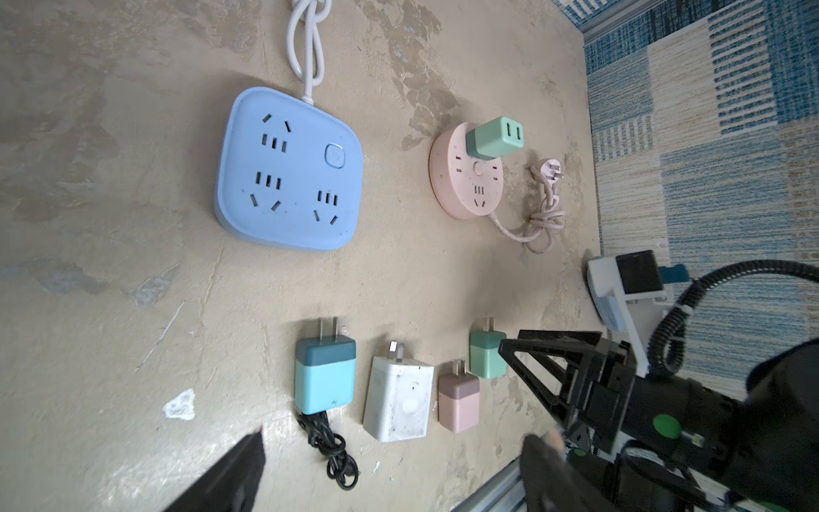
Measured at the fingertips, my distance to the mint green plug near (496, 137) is 286 mm.
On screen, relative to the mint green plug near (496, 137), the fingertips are lower.
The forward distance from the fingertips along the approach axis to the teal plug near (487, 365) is 173 mm.
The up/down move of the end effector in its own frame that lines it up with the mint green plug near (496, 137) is 50 mm up.
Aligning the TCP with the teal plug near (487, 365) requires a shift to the right.
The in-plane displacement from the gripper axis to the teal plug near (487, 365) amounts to 105 mm right and 171 mm down.
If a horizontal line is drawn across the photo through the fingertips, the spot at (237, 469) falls below it.
